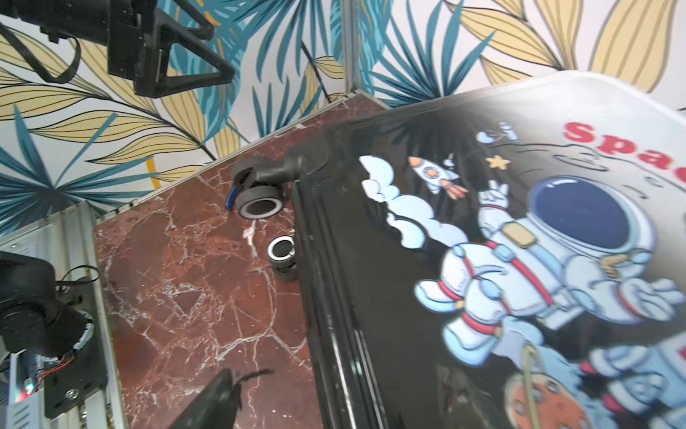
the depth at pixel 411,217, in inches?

9.0

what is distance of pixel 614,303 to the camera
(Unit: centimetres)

17.7

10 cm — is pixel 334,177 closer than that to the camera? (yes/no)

no

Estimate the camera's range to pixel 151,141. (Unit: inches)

24.9

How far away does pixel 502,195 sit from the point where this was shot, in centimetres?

23.7

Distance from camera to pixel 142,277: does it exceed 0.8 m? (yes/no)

no

